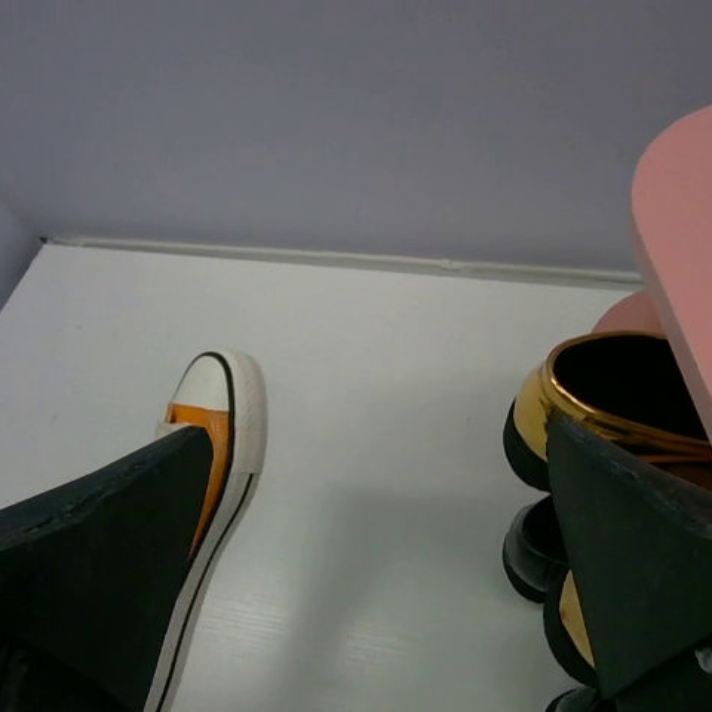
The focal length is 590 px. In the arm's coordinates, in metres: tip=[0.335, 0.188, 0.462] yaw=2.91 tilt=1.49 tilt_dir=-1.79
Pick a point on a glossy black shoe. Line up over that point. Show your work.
Glossy black shoe: at (534, 555)
Spot straight below the gripper: (453, 672)
Error right in the picture ≈ 0.069 m
Error up in the picture ≈ 0.061 m
Picture right, in the arm's axes = (cos(yaw), sin(yaw)) = (cos(2.91), sin(2.91)) = (-0.973, 0.230)
Picture up, in the arm's axes = (-sin(yaw), cos(yaw)) = (-0.230, -0.973)
Move = error right × picture right + error up × picture up = 0.069 × (-0.973, 0.230) + 0.061 × (-0.230, -0.973) = (-0.081, -0.043) m
New position = tip + move = (0.335, 0.188) + (-0.081, -0.043) = (0.254, 0.145) m
Length of the move = √((-0.081)² + (-0.043)²) = 0.092 m
Already lined up (within 0.02 m)? 0.092 ≥ 0.02, so no
